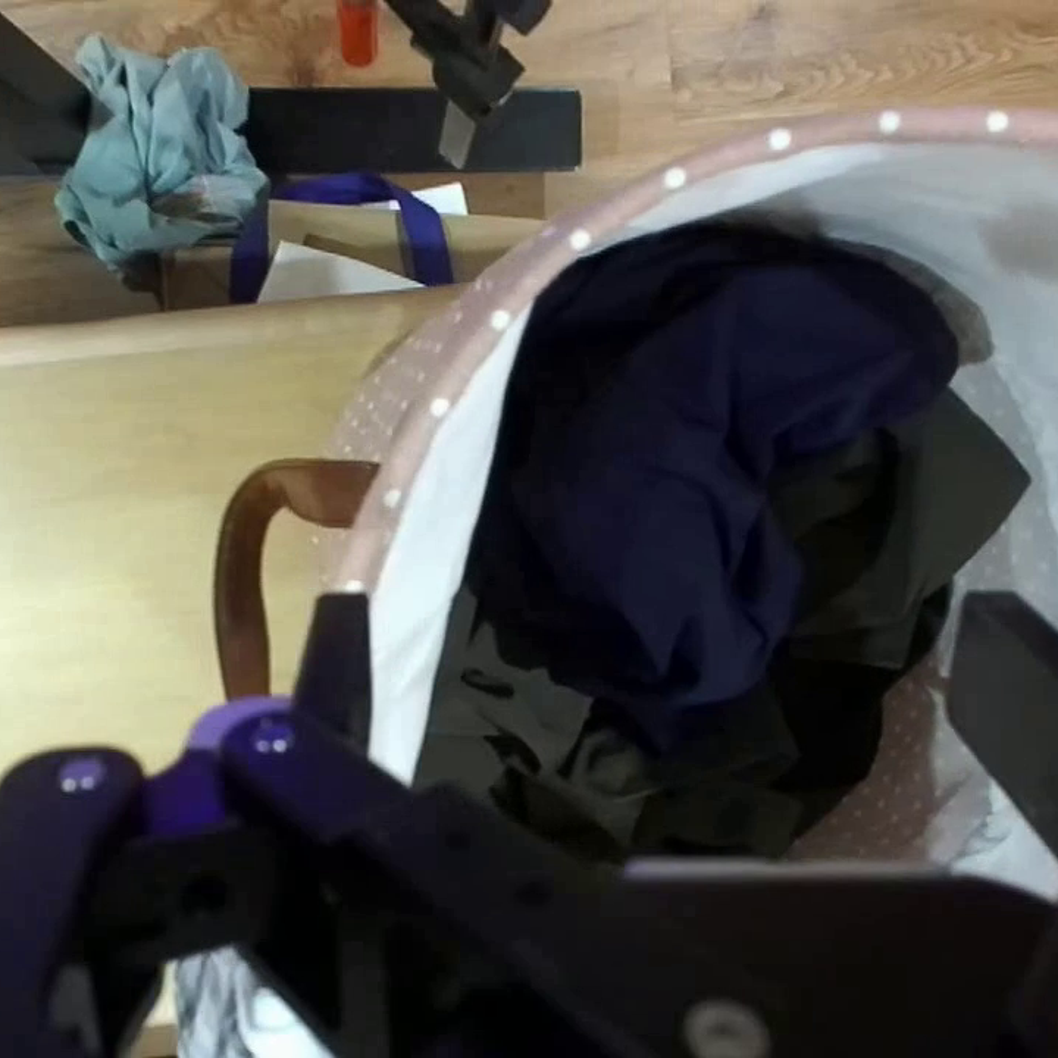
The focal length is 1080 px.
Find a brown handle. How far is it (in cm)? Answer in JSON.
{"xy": [319, 487], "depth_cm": 31.5}
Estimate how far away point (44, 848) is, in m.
0.10
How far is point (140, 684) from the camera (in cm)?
73.8
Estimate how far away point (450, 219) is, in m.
0.93
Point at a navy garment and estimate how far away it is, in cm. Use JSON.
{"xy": [731, 347], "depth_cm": 41.2}
